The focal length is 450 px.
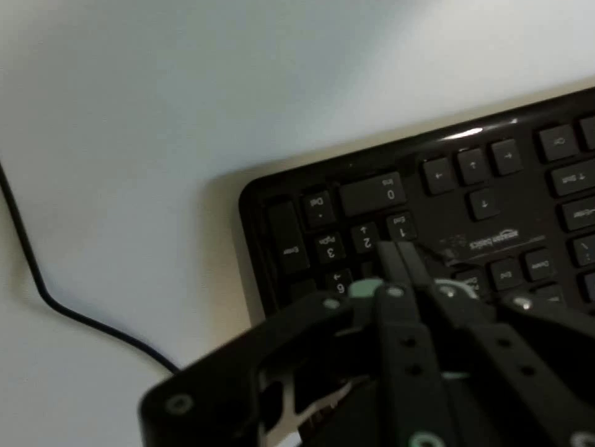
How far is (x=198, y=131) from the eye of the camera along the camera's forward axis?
244 millimetres

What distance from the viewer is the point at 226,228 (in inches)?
9.65

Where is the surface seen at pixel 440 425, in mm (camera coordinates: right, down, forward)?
(23, 32, 72)

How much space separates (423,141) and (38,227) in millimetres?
206

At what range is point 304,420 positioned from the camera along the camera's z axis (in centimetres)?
11.4

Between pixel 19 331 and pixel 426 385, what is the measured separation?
0.762ft

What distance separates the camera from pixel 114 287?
243 millimetres

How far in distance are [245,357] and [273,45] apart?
0.192 m

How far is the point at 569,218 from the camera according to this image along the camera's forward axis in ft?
0.768

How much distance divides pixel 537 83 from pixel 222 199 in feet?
0.612

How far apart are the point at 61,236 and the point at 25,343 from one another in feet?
0.193

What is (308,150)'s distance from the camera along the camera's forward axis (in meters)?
0.247

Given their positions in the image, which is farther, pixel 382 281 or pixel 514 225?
pixel 514 225

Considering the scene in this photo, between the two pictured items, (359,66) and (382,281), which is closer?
(382,281)

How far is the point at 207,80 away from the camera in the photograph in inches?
9.59

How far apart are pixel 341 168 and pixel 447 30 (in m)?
0.100

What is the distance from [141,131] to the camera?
0.794 feet

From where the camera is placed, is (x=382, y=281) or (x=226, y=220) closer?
(x=382, y=281)

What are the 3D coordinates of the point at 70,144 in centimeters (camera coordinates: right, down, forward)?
(-11.8, -4.1, 24.0)

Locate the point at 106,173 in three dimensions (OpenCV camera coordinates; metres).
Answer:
(-0.100, -0.026, 0.242)

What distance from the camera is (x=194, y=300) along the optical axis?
24.5 cm
